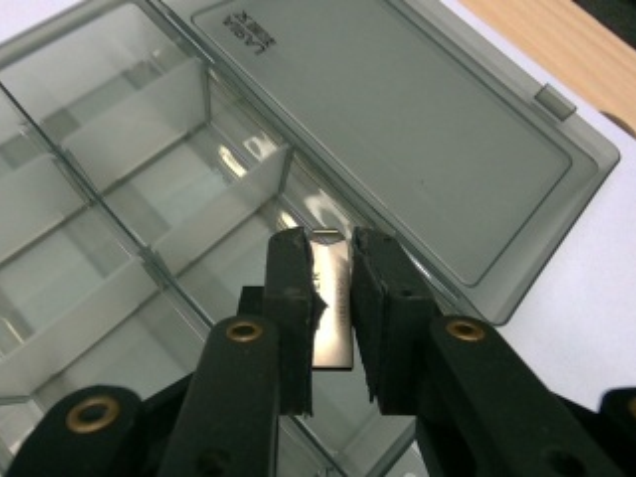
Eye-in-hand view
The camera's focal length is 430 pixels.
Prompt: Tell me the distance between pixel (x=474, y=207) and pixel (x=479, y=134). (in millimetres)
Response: 41 millimetres

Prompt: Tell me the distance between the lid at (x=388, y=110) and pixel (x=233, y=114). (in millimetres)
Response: 76 millimetres

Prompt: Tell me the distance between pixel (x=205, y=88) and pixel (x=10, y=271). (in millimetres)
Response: 107 millimetres

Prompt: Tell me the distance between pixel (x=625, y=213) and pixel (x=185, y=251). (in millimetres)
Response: 212 millimetres

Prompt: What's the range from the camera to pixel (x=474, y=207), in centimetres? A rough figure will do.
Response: 21 centimetres

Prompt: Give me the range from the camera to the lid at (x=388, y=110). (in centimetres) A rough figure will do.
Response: 22 centimetres

